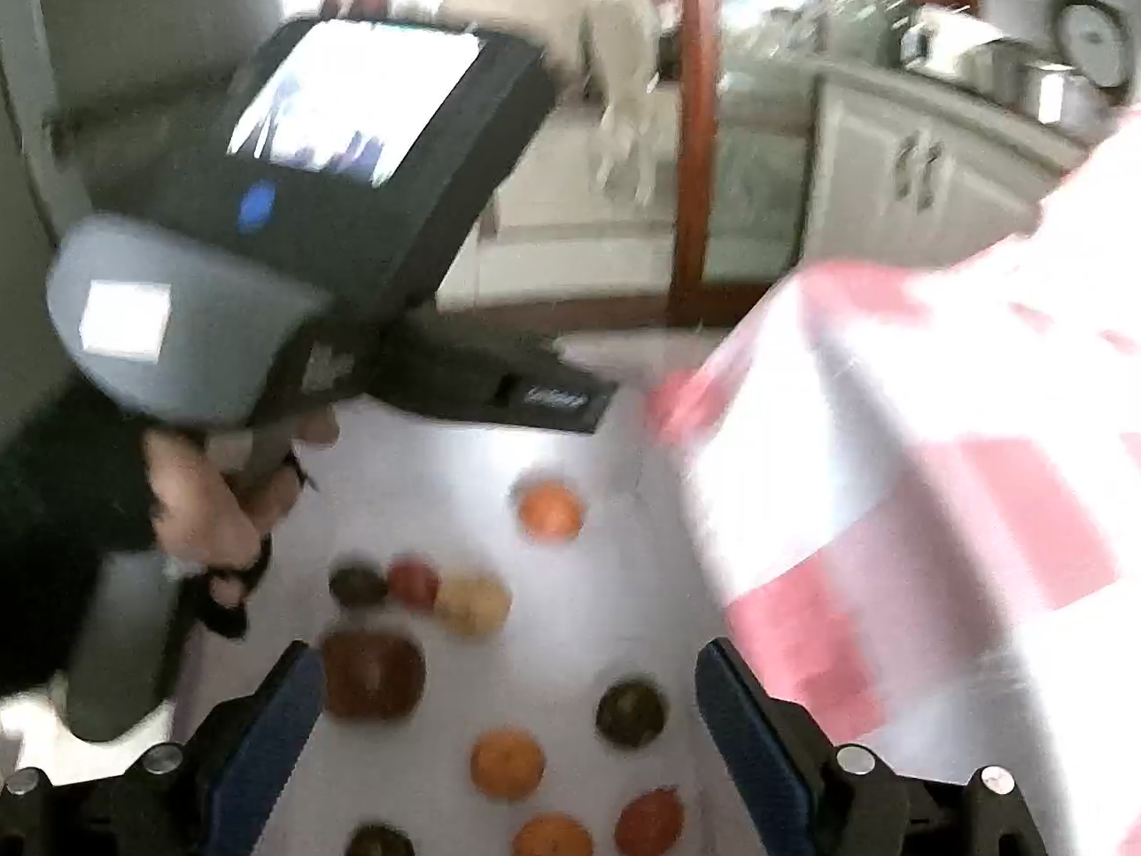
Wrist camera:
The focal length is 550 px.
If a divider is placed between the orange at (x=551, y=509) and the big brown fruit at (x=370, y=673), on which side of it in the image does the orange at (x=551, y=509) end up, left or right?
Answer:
right
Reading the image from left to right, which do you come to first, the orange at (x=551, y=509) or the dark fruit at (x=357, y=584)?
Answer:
the dark fruit
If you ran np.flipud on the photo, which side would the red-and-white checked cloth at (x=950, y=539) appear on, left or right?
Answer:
right
